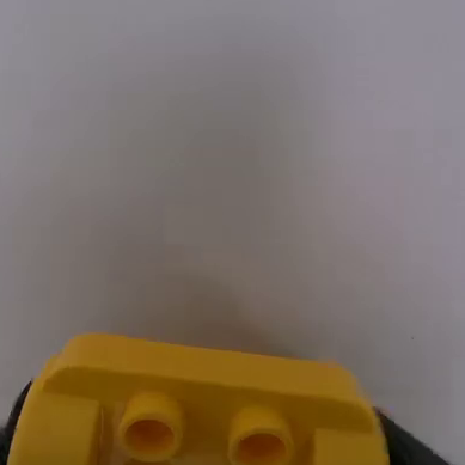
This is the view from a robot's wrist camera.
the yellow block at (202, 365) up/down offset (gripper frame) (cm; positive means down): -2.5
